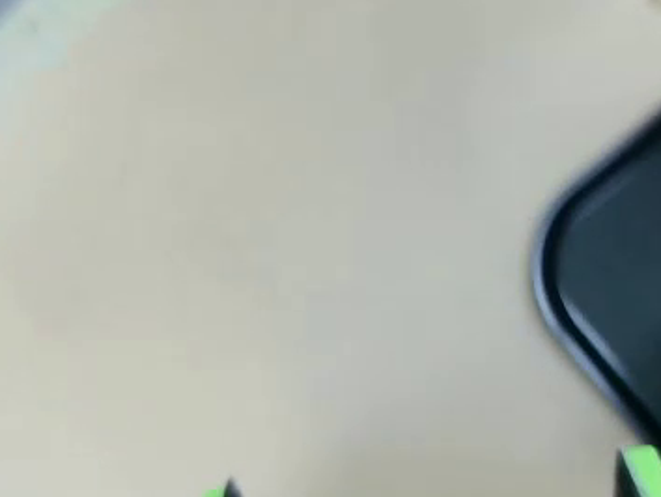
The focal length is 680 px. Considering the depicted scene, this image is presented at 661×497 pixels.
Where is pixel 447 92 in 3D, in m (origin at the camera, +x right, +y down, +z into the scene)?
(0.064, -0.086, 0.365)

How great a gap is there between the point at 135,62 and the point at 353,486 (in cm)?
29.0

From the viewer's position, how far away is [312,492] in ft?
1.135

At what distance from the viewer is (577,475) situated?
0.316m

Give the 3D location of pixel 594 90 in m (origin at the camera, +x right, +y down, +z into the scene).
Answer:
(0.143, -0.086, 0.346)

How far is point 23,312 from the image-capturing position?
405 mm

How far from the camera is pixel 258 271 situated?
0.373 meters

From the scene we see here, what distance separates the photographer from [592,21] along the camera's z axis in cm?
35.2

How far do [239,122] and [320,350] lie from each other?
140 mm

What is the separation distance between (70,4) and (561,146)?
1.523 meters

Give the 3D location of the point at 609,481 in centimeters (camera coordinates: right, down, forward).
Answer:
(13.9, 12.0, 31.2)

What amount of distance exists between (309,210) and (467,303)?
100mm

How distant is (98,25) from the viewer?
0.432 m

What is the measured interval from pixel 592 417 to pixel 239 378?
0.187m

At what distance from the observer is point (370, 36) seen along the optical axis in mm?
382

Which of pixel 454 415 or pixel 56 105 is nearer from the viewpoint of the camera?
pixel 454 415

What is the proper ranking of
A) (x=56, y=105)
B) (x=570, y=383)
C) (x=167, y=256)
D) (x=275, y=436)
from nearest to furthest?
(x=570, y=383)
(x=275, y=436)
(x=167, y=256)
(x=56, y=105)

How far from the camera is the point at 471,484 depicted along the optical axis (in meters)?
0.328

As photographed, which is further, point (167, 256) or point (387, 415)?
point (167, 256)

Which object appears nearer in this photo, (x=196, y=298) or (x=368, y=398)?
(x=368, y=398)

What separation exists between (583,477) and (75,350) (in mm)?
297

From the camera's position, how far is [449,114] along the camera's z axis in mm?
363

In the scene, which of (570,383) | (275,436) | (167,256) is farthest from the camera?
(167,256)
